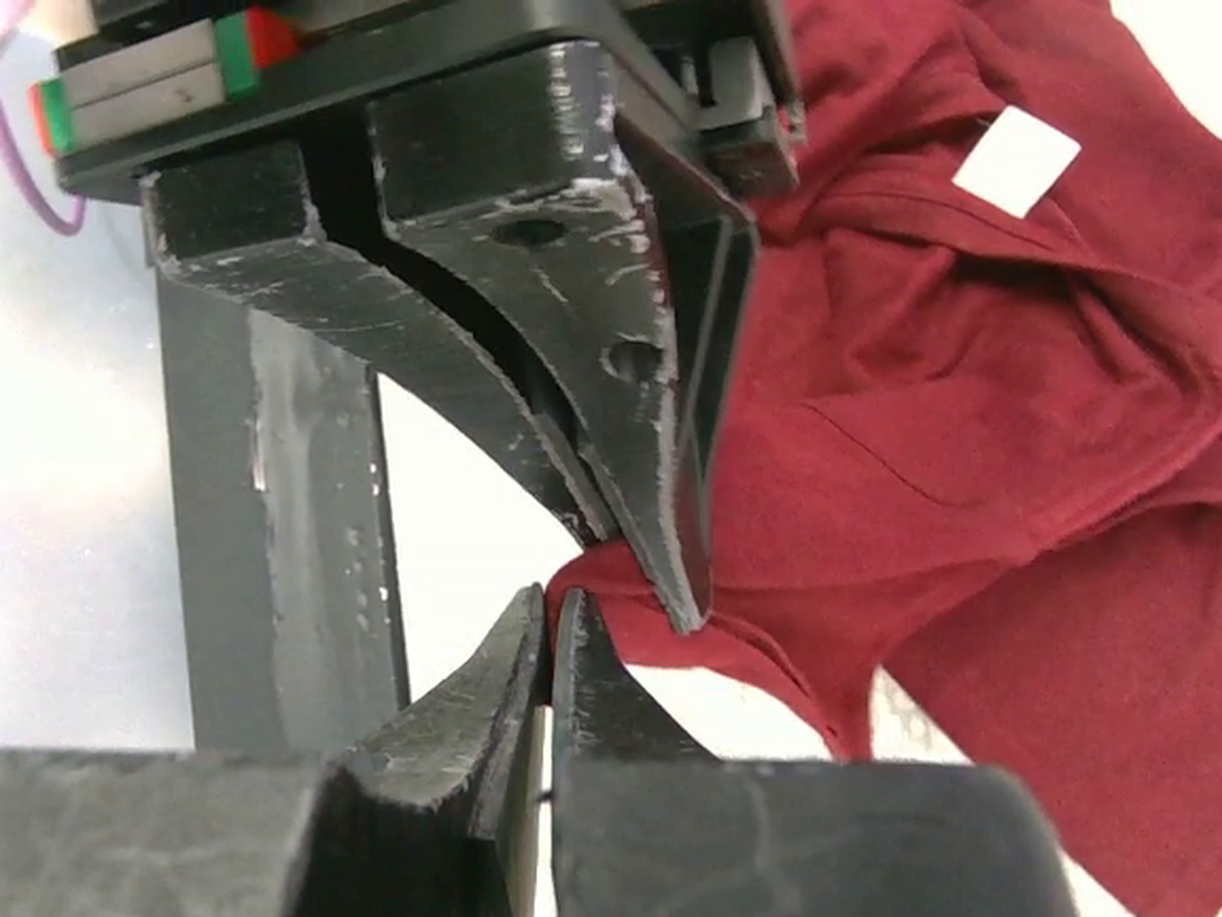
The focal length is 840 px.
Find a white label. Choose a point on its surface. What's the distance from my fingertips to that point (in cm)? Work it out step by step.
Where the fingertips would meet: pixel (555, 609), depth ≈ 14.9 cm
White label: pixel (1015, 160), depth ≈ 33.1 cm
Forward = object depth - fingertip depth = 33.1 - 14.9 = 18.2 cm
Right of the fingertips ≈ 17.8 cm
Down from the fingertips ≈ -15.7 cm
Distance = sqrt(forward^2 + right^2 + down^2) = sqrt(18.2^2 + 17.8^2 + (-15.7)^2) = 29.9 cm
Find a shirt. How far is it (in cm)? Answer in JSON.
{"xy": [951, 425], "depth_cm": 32.4}
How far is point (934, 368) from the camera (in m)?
0.359
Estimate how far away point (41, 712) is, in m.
0.454
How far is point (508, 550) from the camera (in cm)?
40.5
